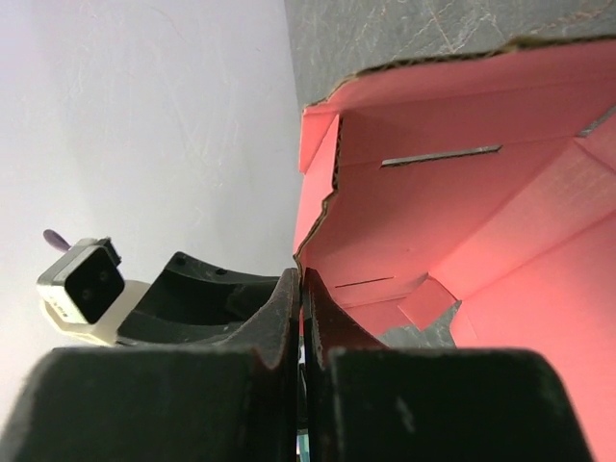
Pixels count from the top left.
Prompt: Check: the spot at (181, 341) nearer than 39 centimeters to camera?
Response: Yes.

Prompt: How far off is the spot at (481, 251) from whoever took this picture? Roughly is fine.
Response: Roughly 16 centimeters.

Prompt: Report the depth value at the spot at (113, 137). Roughly is fine.
Response: Roughly 65 centimeters.

Prompt: What depth does the camera see the spot at (516, 233) at? Roughly is fine.
Response: Roughly 14 centimeters.

Prompt: Can you tell me which is farther away, the spot at (16, 54) or the spot at (596, 205)?
Response: The spot at (16, 54).

Prompt: From the spot at (113, 137), how far is the spot at (596, 205)? Roughly is fine.
Response: Roughly 70 centimeters.

